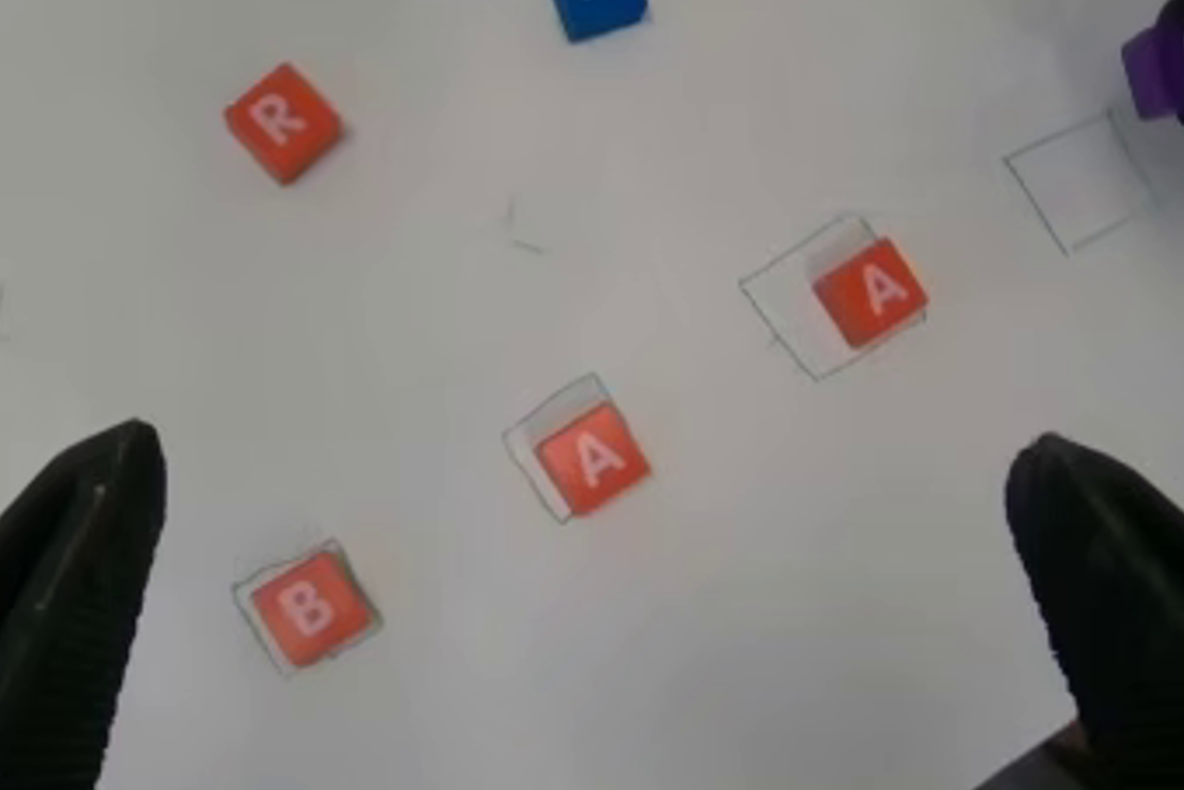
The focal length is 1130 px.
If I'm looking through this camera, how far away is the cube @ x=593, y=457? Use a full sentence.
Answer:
Looking through the camera, the cube @ x=593, y=457 is about 39.7 cm away.
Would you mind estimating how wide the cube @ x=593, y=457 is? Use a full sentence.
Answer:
In reality, the cube @ x=593, y=457 is 3.3 cm wide.
